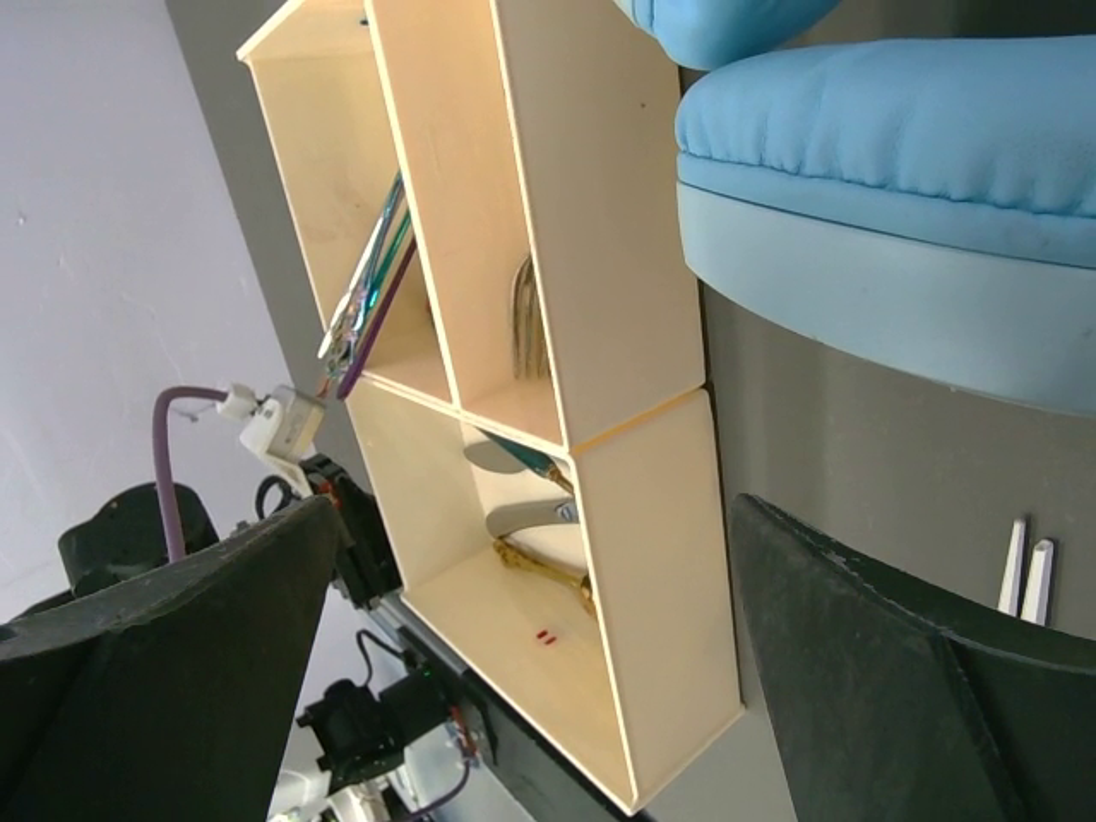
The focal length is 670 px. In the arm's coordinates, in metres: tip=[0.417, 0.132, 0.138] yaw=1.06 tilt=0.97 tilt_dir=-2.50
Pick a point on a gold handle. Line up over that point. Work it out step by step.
Gold handle: at (511, 555)
Where the gripper would land: (836, 367)
Error right in the image ≈ -0.180 m
Error up in the image ≈ -0.209 m
Image right, in the arm's axes = (cos(yaw), sin(yaw)) = (cos(1.06), sin(1.06)) = (0.489, 0.872)
Image up, in the arm's axes = (-sin(yaw), cos(yaw)) = (-0.872, 0.489)
Move = error right · image right + error up · image up = -0.180 · (0.489, 0.872) + (-0.209) · (-0.872, 0.489) = (0.094, -0.259) m
New position = tip + move = (0.417, 0.132) + (0.094, -0.259) = (0.511, -0.127) m
Length of the move = √(0.094² + (-0.259)²) = 0.276 m
Already lined up (within 0.02 m)? 0.276 ≥ 0.02, so no
